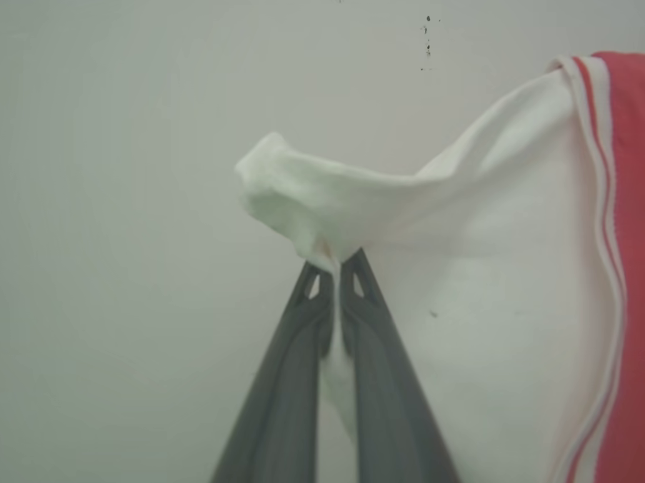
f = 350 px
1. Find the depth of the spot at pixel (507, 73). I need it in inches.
Around 12 in.
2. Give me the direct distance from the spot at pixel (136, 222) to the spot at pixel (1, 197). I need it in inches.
About 6 in, straight-line.
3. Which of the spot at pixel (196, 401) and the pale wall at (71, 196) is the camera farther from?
The farther one is the spot at pixel (196, 401).
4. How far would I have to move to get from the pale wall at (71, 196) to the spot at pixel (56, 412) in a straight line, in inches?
About 11 in apart.
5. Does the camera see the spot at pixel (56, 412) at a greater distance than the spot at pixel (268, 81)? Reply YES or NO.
YES
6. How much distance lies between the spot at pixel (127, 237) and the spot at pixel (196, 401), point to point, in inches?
Roughly 8 in.
